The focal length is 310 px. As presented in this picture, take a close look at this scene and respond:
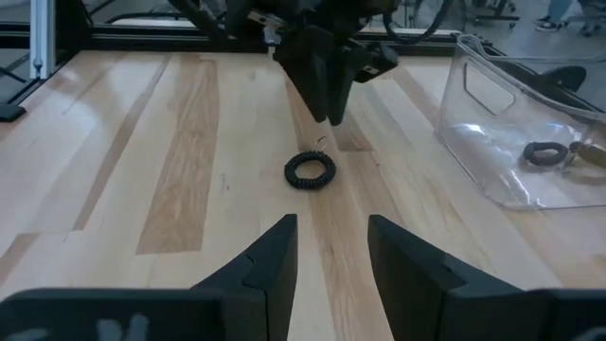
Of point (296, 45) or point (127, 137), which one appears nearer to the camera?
point (296, 45)

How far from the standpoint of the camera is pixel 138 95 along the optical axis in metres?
0.391

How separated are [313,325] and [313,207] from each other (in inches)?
3.91

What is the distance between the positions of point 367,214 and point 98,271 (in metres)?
0.203

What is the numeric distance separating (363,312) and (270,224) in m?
0.096

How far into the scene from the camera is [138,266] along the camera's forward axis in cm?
21.1

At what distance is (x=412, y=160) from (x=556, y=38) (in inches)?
164.11

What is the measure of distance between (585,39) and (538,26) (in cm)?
48.6

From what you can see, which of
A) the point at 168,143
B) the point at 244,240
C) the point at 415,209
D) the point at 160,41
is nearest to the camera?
the point at 244,240

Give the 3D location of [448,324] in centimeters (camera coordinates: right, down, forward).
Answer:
(2.7, 2.9, 5.8)

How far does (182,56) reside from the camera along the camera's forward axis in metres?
0.500

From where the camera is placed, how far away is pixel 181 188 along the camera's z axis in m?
0.272

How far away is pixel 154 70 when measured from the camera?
451 mm

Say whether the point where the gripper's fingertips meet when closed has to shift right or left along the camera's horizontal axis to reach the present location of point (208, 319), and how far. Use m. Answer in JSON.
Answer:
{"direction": "left", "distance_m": 0.022}

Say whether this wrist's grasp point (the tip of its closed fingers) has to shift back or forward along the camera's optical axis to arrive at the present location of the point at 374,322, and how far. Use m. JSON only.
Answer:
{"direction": "forward", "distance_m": 0.085}

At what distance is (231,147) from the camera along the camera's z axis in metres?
0.323

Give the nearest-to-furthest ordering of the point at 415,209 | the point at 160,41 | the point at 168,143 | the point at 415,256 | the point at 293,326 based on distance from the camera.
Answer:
the point at 415,256 < the point at 293,326 < the point at 415,209 < the point at 168,143 < the point at 160,41

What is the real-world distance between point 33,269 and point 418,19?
3.534 m

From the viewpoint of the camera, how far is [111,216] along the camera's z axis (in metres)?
0.242

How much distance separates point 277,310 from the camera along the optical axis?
0.069 meters

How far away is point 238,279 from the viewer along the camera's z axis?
0.062 meters

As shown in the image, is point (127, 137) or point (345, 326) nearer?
point (345, 326)

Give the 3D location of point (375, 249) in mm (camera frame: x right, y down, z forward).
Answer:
(22, 24, 96)

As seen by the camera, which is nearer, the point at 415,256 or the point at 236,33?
the point at 415,256

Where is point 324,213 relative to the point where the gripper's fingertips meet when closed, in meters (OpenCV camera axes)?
(0.005, 0.015, 0.151)

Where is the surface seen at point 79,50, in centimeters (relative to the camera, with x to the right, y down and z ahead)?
(-35.8, -19.4, 48.2)

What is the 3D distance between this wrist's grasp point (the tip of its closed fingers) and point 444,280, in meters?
0.050
